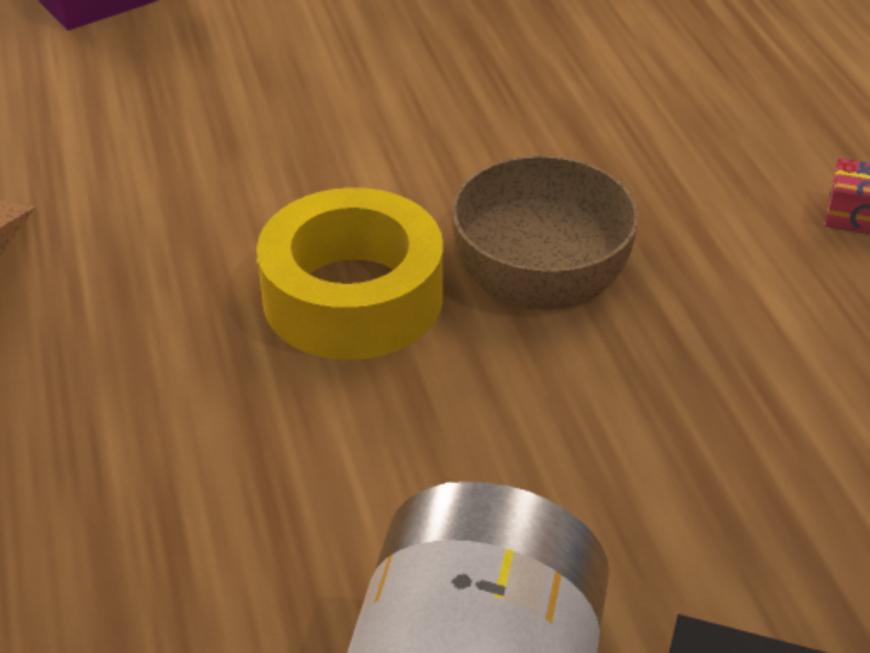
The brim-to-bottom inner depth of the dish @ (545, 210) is 14 mm.
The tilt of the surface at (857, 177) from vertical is 90°.
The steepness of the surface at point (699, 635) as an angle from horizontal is 0°.
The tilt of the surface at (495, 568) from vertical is 82°.
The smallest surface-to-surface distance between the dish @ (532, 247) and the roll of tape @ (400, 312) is 5 mm.
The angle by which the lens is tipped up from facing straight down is 47°.
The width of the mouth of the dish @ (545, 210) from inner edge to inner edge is 49 mm.
